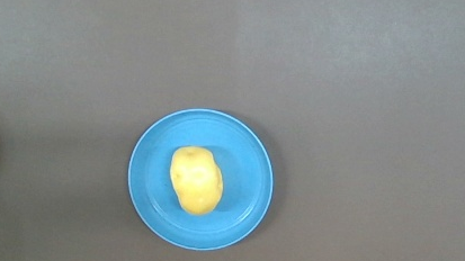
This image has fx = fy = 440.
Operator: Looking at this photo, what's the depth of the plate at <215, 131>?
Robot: 59.9 cm
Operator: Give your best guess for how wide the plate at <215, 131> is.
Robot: 20.0 cm
